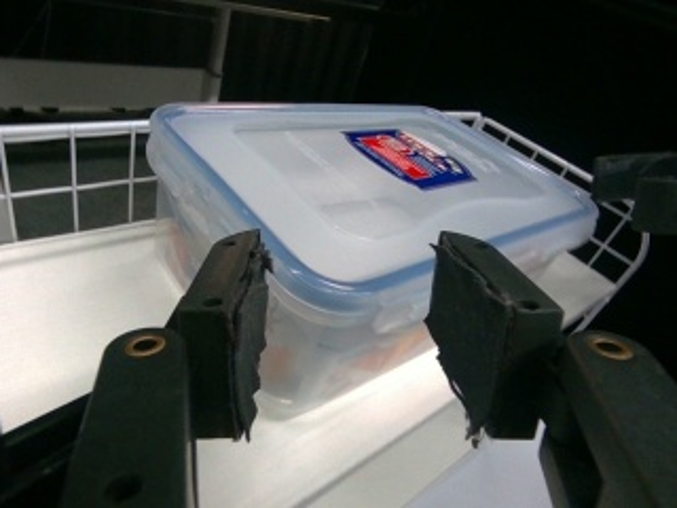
Prompt: Which lies at a shorter distance from the camera: the spot at pixel (229, 337) or the spot at pixel (352, 485)?
1: the spot at pixel (229, 337)
2: the spot at pixel (352, 485)
Response: 1: the spot at pixel (229, 337)

Prompt: Who's farther from the camera here, the spot at pixel (532, 447) or the spot at pixel (216, 396)?
1: the spot at pixel (532, 447)
2: the spot at pixel (216, 396)
Response: 1: the spot at pixel (532, 447)

Prompt: I need to know which of the spot at pixel (231, 411) and the spot at pixel (147, 98) is farther from the camera.
1: the spot at pixel (147, 98)
2: the spot at pixel (231, 411)
Response: 1: the spot at pixel (147, 98)

Prompt: I'd like to know the distance between the spot at pixel (229, 337) and the spot at pixel (216, 396). I need it in centimeters.
Response: 1.1 cm.

Prompt: Depth estimate for the spot at pixel (335, 487), please.
1: 74.5 cm
2: 34.2 cm
Response: 2: 34.2 cm

